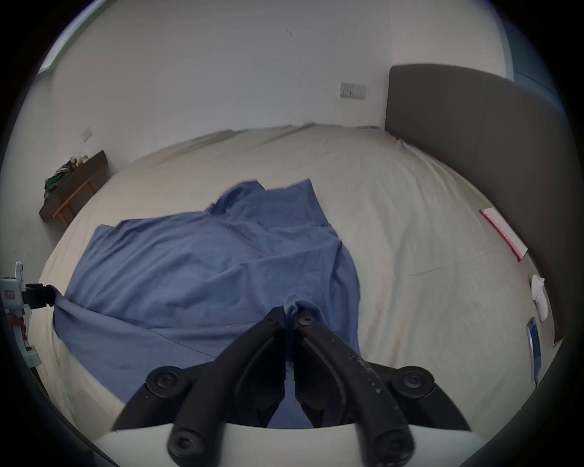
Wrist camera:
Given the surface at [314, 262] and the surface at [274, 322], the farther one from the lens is the surface at [314, 262].
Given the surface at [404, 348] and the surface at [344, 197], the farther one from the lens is the surface at [344, 197].
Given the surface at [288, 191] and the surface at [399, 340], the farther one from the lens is the surface at [288, 191].
